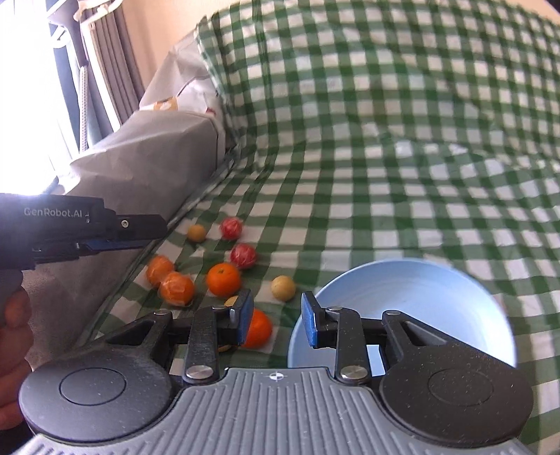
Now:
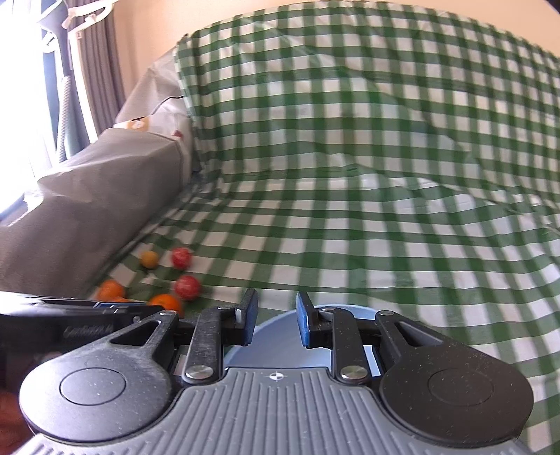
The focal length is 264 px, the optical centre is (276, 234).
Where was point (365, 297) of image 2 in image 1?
[420, 253]
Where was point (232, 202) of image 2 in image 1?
[272, 174]
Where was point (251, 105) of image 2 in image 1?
[280, 80]
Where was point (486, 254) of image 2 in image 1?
[519, 215]
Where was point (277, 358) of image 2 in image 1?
hidden
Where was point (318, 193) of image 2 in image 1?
[356, 161]
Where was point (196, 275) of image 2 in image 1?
[250, 244]
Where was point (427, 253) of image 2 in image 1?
[467, 214]
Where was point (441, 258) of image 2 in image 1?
[480, 218]
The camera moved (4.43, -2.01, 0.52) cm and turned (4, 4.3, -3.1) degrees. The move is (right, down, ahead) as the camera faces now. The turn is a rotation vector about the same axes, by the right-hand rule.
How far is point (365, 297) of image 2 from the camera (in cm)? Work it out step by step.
In image 1: (420, 253)
Lens distortion: too large to triangulate
Depth by eye ~ 27.9 cm
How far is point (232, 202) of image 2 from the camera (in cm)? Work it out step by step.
In image 1: (272, 174)
Lens distortion: small
Corrected for the turn = (272, 174) rotated by (-4, -4.3, 3.1) degrees = (255, 192)
Shift in x = 255 - 232 = 23 px
Pixels from centre = 255 - 276 = -21 px
Depth = (focal length * move right - pixels from centre * move ahead) / shift = (264 * 4.43 - (-21) * 0.52) / 23 = (1169.52 - (-10.92)) / 23 = 1180.44 / 23 = 51.3 cm
